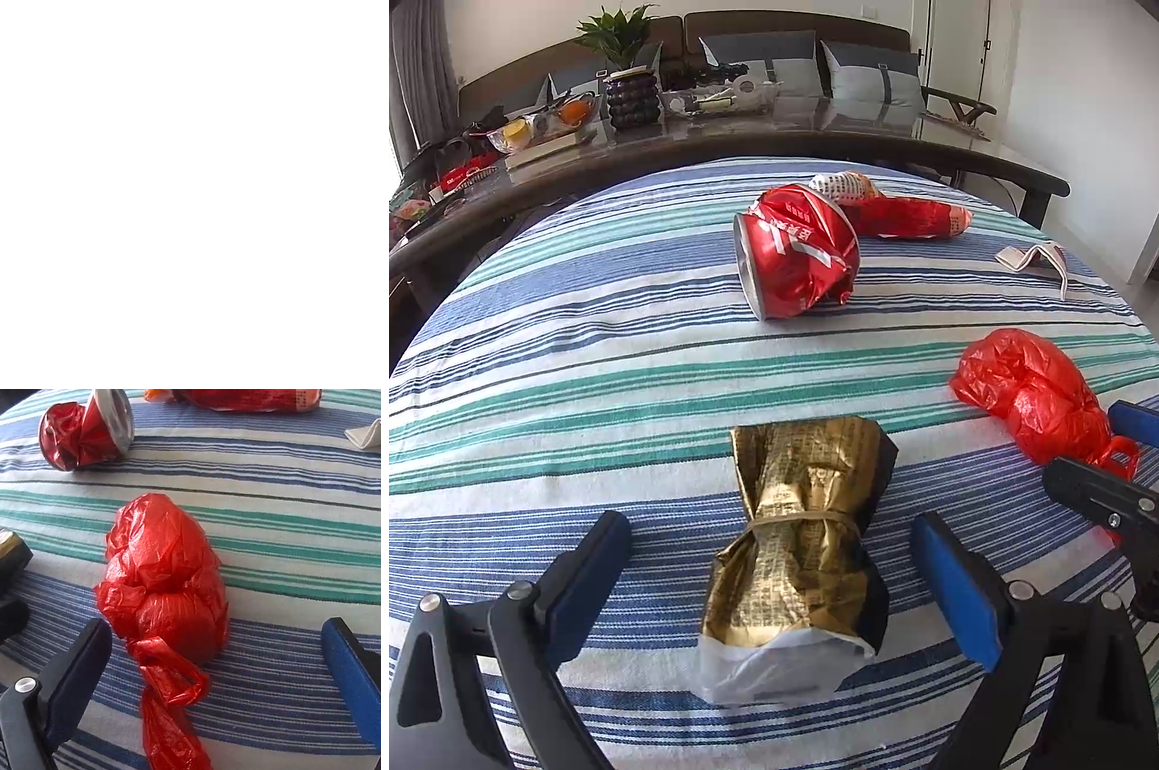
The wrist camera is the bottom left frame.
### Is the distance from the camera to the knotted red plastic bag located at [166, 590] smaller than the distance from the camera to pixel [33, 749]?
No

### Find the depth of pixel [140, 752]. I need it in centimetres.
10.5

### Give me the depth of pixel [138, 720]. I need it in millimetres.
113

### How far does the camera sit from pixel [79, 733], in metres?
0.112

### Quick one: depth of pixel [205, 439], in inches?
8.0

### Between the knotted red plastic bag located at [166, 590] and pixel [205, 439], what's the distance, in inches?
5.7

